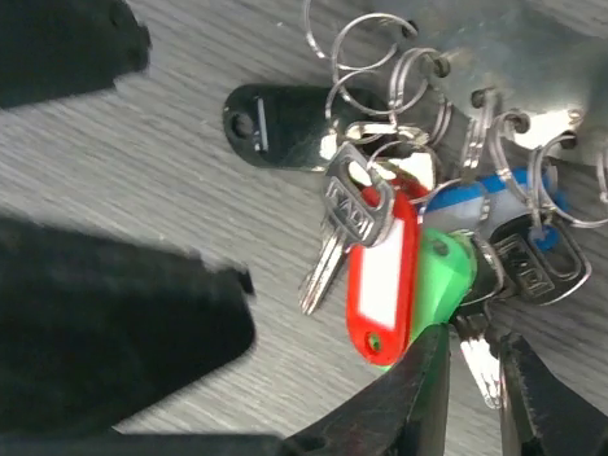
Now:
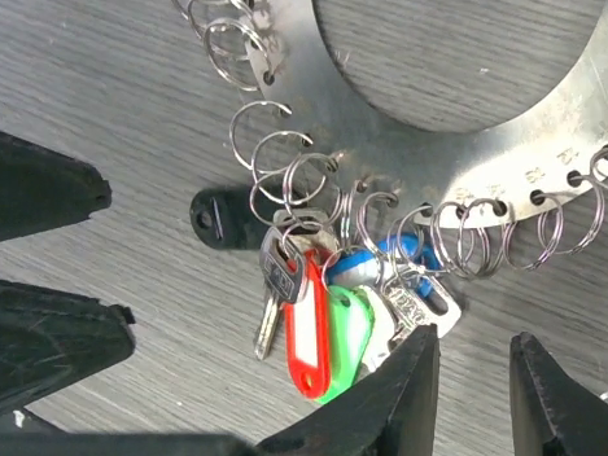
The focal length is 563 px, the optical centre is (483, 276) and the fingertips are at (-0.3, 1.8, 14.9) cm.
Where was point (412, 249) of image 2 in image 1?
[542, 189]
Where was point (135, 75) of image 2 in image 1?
out of view
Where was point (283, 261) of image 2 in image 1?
[357, 190]
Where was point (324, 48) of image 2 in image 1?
out of view
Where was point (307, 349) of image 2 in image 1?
[378, 303]
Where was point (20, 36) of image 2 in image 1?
out of view
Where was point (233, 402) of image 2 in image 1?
[260, 358]
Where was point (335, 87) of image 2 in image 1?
out of view
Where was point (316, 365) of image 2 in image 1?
[391, 324]
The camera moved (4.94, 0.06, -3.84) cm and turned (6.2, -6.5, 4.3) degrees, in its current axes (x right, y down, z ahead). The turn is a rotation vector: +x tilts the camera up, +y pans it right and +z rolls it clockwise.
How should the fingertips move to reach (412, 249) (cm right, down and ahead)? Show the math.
Match in image 1: (542, 189)
Lens distortion: small
Without the rotation = (542, 189) rotated by (-6.2, 6.5, -4.3) degrees = (602, 243)
Parallax in x = 602 - 412 = 190 px
Pixels from centre = 602 - 483 = 119 px
Depth = (focal length * move right - pixels from centre * move ahead) / parallax = (563 * 4.94 - 119 * (-3.84)) / 190 = (2781.22 - (-456.96)) / 190 = 3238.18 / 190 = 17.0 cm
Right of the camera = (x - centre x) * depth / focal length = (412 - 483) * 17.0 / 563 = -2.1 cm
Down from the camera = (y - centre y) * depth / focal length = (249 - 276) * 17.0 / 563 = -0.8 cm
From the fingertips = (right, down, depth) - fingertips = (-2.1, -0.8, 17.0) - (-0.3, 1.8, 14.9) = (-1.8, -2.6, 2.1) cm
Between the fingers? no
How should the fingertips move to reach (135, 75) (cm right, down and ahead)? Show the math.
Match in image 1: out of view, so can't triangulate
Estimated depth: about 19.4 cm
Right of the camera = (x - centre x) * depth / focal length = (135 - 483) * 19.4 / 563 = -12.0 cm
Down from the camera = (y - centre y) * depth / focal length = (75 - 276) * 19.4 / 563 = -6.9 cm
From the fingertips = (right, down, depth) - fingertips = (-12.0, -6.9, 19.4) - (-0.3, 1.8, 14.9) = (-11.7, -8.7, 4.5) cm
Between the fingers? no
